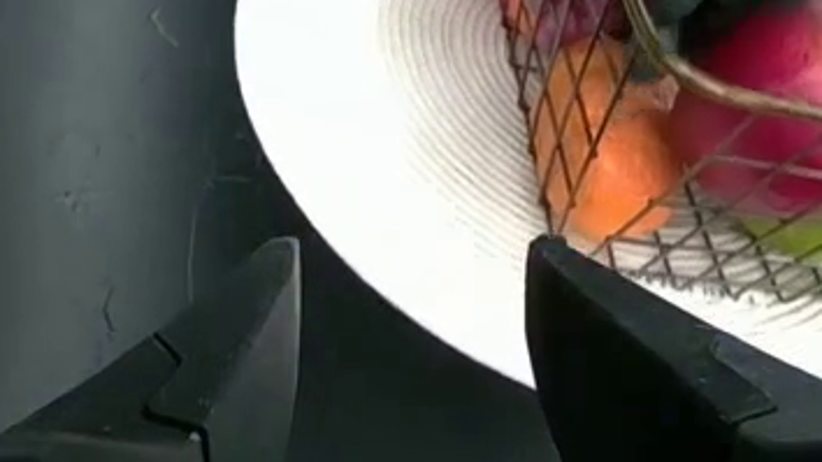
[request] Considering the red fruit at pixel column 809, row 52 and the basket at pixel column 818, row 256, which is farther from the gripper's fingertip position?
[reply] basket
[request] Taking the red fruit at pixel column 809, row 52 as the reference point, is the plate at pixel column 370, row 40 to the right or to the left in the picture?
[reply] left
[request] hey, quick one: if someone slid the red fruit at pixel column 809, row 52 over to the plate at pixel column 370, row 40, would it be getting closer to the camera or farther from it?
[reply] farther
